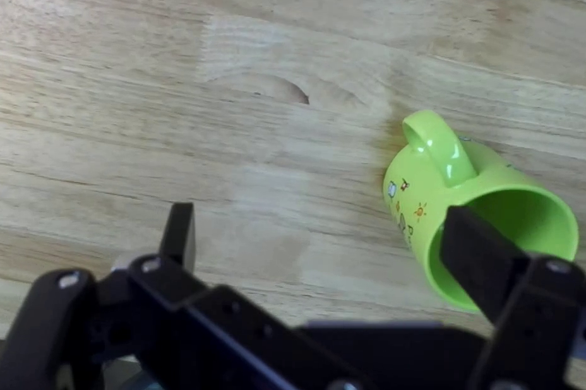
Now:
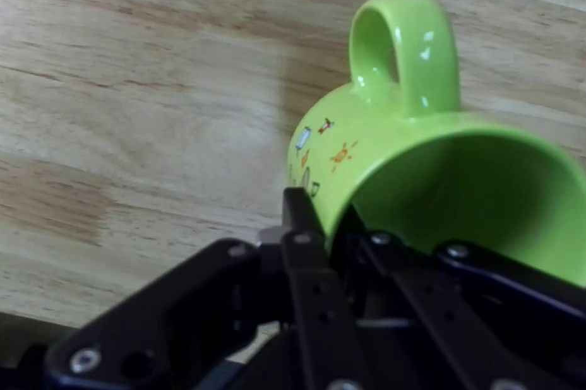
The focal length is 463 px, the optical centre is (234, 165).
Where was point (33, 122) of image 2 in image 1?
[121, 227]
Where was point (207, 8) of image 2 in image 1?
[246, 151]
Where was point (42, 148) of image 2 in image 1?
[127, 243]
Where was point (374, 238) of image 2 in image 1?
on the gripper
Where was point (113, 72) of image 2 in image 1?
[180, 193]
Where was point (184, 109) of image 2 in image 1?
[230, 215]
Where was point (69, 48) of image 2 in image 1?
[148, 179]
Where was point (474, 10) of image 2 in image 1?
hidden
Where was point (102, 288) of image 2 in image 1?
hidden
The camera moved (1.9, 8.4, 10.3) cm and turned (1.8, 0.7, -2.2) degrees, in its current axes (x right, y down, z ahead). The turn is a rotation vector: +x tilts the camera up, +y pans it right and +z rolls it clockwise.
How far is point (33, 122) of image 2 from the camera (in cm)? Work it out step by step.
Match in image 1: (121, 227)
Lens distortion: small
Without the rotation = (121, 227) rotated by (-1.8, -0.7, 2.2) degrees = (112, 238)
Shift in y = 238 - 122 = 116 px
Pixels from centre = 238 - 165 = 73 px
Depth = (focal length * move down - pixels from centre * move ahead) / shift = (463 * 8.4 - 73 * 10.3) / 116 = (3889.2 - 751.9) / 116 = 3137.3 / 116 = 27.0 cm
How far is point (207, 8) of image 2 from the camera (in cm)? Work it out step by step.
Match in image 1: (246, 151)
Lens distortion: small
Without the rotation = (246, 151) rotated by (-1.8, -0.7, 2.2) degrees = (241, 166)
Shift in y = 166 - 8 = 158 px
Pixels from centre = 166 - 165 = 1 px
Depth = (focal length * move down - pixels from centre * move ahead) / shift = (463 * 8.4 - 1 * 10.3) / 158 = (3889.2 - 10.3) / 158 = 3878.9 / 158 = 24.6 cm
